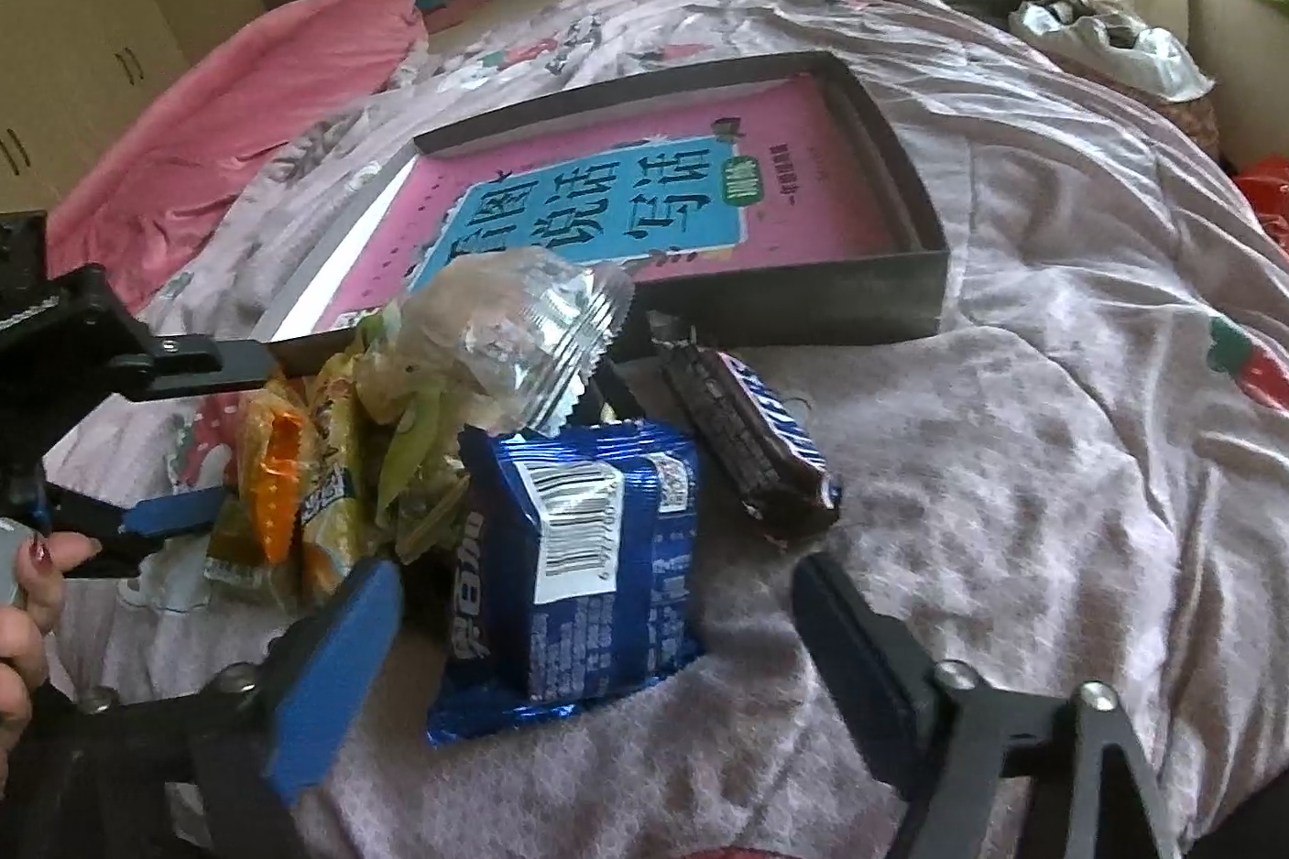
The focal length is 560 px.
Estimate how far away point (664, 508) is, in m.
0.122
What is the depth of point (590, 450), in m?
0.121
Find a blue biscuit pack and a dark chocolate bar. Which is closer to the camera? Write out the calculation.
Blue biscuit pack: at (586, 572), depth ≈ 11.0 cm
Dark chocolate bar: at (742, 444), depth ≈ 13.7 cm
Depths: 11.0 < 13.7
Closer to the camera: blue biscuit pack
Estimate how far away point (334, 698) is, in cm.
7.4
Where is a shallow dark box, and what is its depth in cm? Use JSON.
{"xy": [907, 197], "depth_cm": 18.1}
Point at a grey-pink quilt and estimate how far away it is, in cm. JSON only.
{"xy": [1063, 462], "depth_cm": 11.6}
